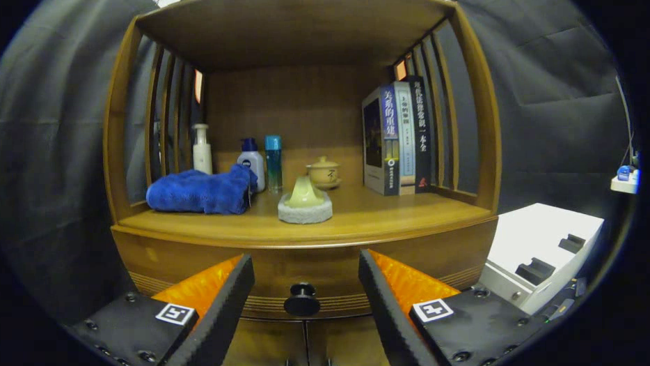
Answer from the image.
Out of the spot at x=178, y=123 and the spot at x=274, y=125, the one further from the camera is the spot at x=274, y=125.
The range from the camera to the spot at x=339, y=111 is 57.9 cm.
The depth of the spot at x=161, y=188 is 29.0 cm.
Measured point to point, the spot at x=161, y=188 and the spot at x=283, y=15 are 39.9 cm apart.
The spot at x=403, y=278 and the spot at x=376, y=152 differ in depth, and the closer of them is the spot at x=403, y=278.
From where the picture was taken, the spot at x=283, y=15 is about 27.6 cm away.
